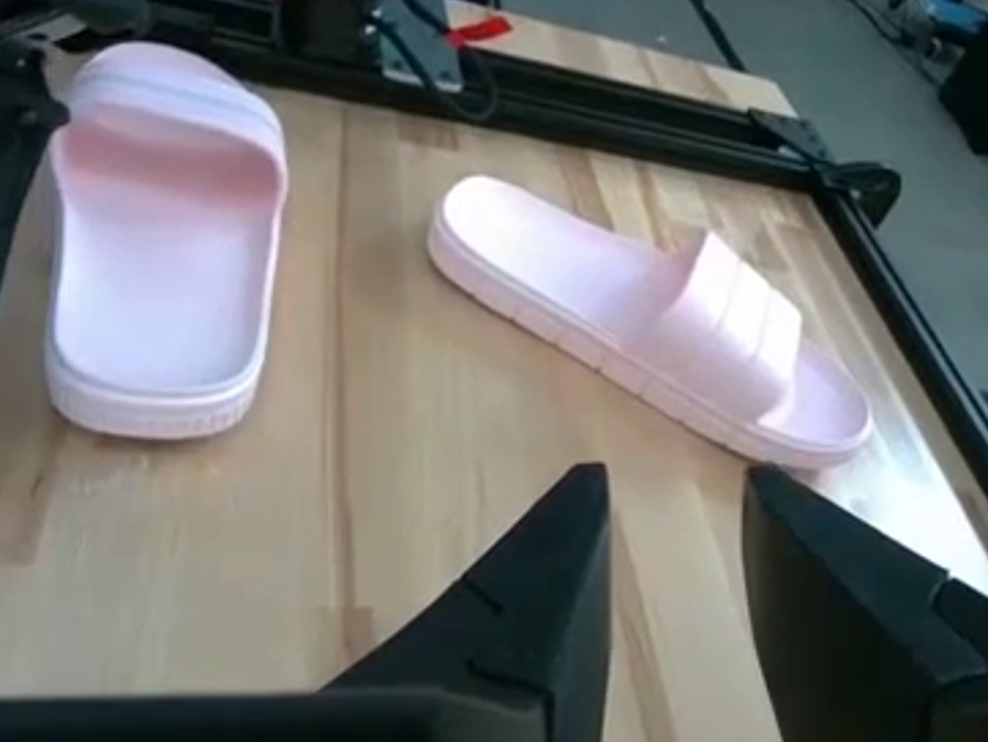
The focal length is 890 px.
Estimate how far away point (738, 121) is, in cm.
69.4
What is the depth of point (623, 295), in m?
0.466
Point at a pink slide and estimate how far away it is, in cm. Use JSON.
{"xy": [675, 323], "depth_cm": 42.2}
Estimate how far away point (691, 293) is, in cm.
42.3
